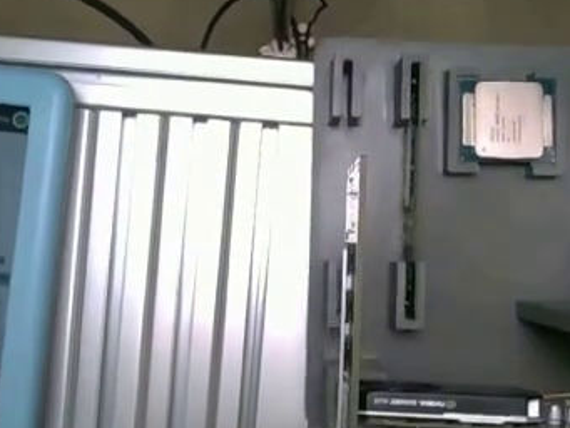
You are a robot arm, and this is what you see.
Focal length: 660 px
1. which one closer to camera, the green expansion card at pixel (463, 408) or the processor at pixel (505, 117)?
green expansion card
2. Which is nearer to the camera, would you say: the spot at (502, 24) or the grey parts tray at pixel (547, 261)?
grey parts tray at pixel (547, 261)
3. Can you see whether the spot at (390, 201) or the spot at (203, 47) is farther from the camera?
spot at (203, 47)
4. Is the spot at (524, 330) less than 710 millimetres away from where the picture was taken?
Yes
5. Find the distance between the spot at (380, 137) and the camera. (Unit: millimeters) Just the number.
368
